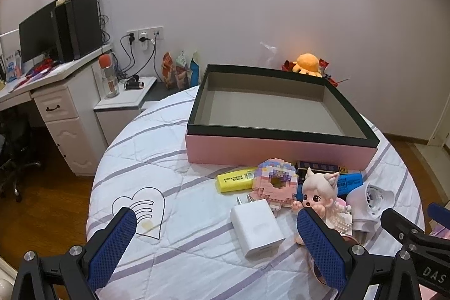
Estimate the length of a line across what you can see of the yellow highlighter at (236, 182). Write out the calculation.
Actual span ≈ 2.5 cm
Edge pixels: (235, 170), (238, 191)
Span in pixels = sqrt((238 - 235)^2 + (191 - 170)^2) = 21 px
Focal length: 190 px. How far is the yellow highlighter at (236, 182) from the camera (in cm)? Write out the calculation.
Distance from the camera = focal length * actual span / span in pixels = 190 * 2.5 / 21 = 22.6 cm
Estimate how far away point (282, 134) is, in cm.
22.1
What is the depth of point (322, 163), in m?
0.244
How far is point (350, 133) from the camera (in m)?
0.292
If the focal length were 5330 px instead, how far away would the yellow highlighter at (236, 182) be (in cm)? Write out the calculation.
Distance from the camera = focal length * actual span / span in pixels = 5330 * 2.5 / 21 = 634.5 cm
